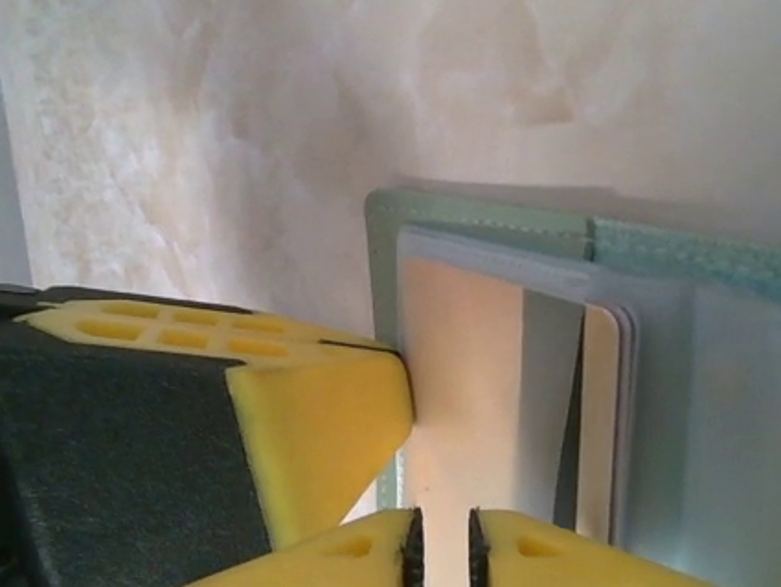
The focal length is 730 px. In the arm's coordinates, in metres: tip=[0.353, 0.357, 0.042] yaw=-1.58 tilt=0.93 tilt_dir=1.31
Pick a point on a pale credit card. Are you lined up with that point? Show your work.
Pale credit card: pixel (473, 356)
Going straight down, the gripper lands at: (581, 480)
Error right in the picture ~ -0.025 m
Error up in the picture ~ 0.013 m
Picture right, in the arm's axes = (cos(yaw), sin(yaw)) = (cos(-1.58), sin(-1.58)) = (-0.009, -1.000)
Picture up, in the arm's axes = (-sin(yaw), cos(yaw)) = (1.000, -0.009)
Move = error right * picture right + error up * picture up = -0.025 * (-0.009, -1.000) + 0.013 * (1.000, -0.009) = (0.013, 0.025) m
Target = tip + move = (0.353, 0.357) + (0.013, 0.025) = (0.366, 0.382) m
Distance to move = sqrt(0.013**2 + 0.025**2) = 0.028 m
Lined up (within 0.02 m)? 0.028 >= 0.02, so no
